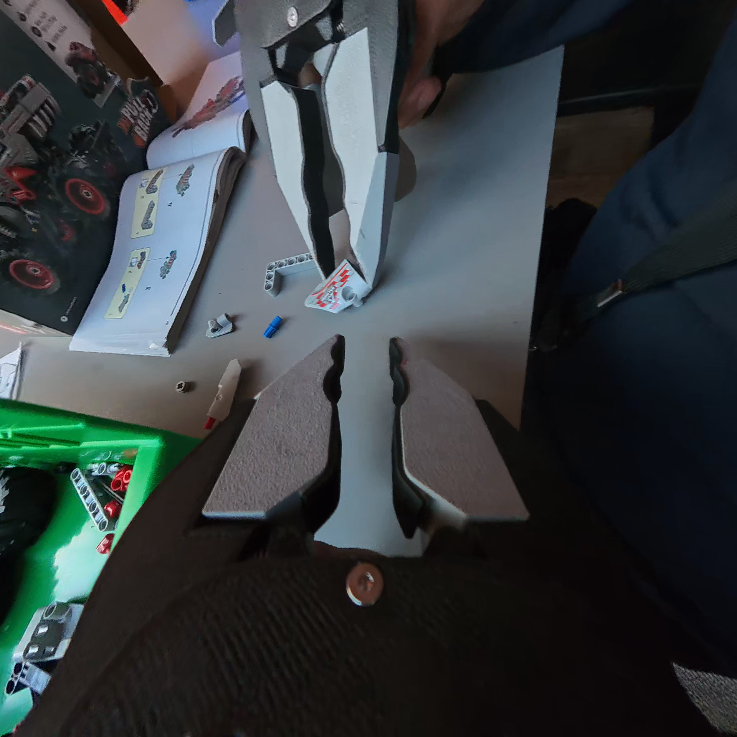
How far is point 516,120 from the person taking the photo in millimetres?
198

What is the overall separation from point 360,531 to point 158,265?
269mm

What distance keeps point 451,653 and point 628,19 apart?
457 mm

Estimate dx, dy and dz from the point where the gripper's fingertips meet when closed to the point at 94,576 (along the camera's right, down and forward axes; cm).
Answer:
(-16.0, 13.7, 2.9)

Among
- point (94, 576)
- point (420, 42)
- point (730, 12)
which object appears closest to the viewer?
point (420, 42)

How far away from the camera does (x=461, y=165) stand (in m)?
0.200

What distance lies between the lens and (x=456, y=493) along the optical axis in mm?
68

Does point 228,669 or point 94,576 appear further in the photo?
point 94,576

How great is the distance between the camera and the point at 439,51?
8.19 inches

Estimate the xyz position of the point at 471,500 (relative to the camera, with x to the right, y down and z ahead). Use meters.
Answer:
(0.022, 0.028, 0.066)

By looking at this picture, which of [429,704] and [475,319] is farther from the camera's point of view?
[475,319]

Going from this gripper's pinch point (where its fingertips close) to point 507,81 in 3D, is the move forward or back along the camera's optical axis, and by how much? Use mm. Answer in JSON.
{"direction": "forward", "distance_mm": 59}

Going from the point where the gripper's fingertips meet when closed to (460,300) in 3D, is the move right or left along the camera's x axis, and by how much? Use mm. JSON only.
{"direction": "right", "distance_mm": 50}

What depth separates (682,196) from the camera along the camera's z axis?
0.148m

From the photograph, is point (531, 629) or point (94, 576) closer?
point (531, 629)

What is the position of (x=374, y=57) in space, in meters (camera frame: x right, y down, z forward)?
(0.002, -0.122, 0.121)

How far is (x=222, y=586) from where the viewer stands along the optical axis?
0.162 feet

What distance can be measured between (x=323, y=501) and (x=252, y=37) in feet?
0.675

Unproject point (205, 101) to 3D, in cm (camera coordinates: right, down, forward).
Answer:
(-18.5, -30.4, 35.2)

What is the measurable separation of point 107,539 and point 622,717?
0.235 metres

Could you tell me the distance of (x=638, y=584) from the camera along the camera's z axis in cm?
16.2

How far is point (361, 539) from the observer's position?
0.471ft

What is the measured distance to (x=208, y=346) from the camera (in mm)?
220

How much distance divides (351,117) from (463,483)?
0.154m

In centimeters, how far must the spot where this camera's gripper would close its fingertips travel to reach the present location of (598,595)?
12.0

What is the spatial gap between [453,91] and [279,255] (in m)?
0.174

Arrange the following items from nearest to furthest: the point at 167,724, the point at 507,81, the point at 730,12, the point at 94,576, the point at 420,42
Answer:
the point at 167,724, the point at 420,42, the point at 94,576, the point at 507,81, the point at 730,12
